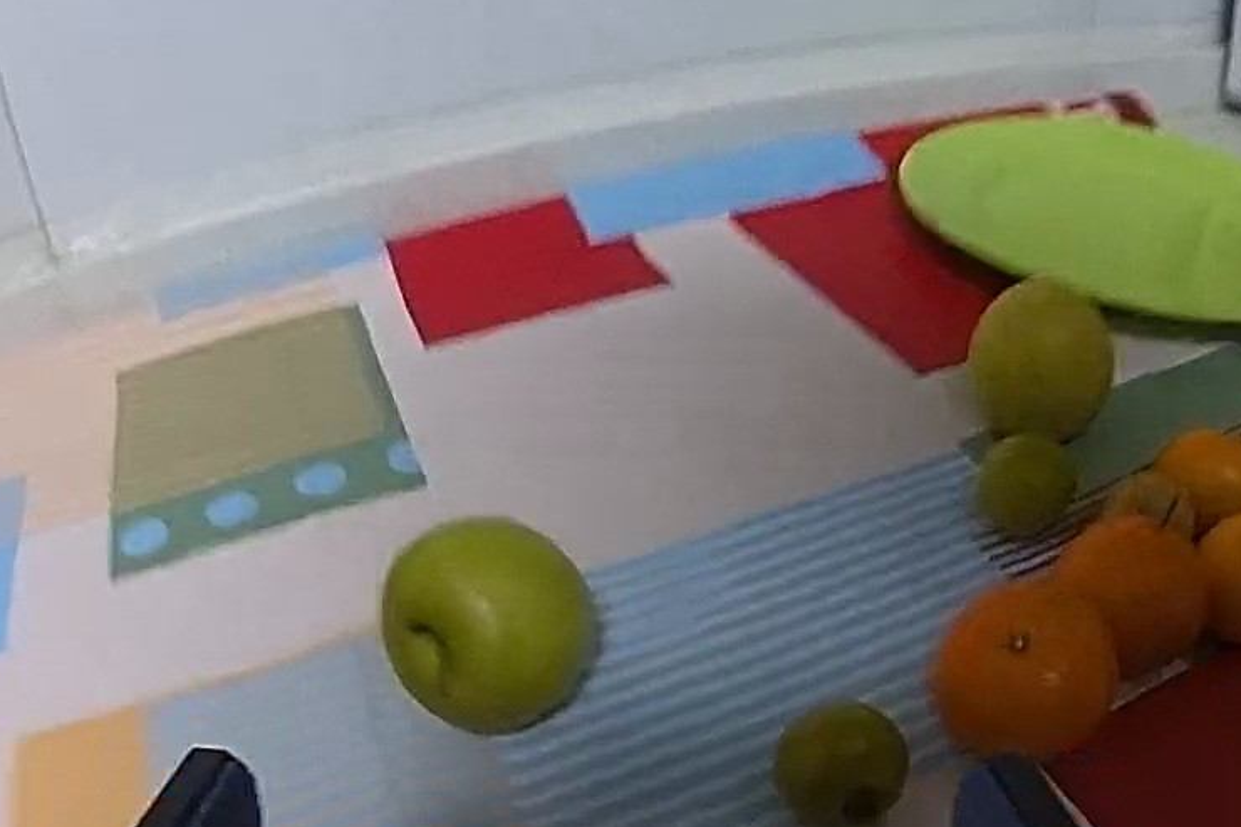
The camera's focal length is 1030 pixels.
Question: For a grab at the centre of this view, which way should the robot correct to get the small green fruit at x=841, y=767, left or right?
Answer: Right

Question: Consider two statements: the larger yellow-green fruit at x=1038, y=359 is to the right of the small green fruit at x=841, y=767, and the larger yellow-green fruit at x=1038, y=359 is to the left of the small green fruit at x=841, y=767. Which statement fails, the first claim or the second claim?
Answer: The second claim

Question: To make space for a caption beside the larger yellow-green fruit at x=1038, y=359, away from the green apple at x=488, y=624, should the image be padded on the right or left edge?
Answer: Right

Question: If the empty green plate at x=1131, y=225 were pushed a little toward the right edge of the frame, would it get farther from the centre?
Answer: Yes

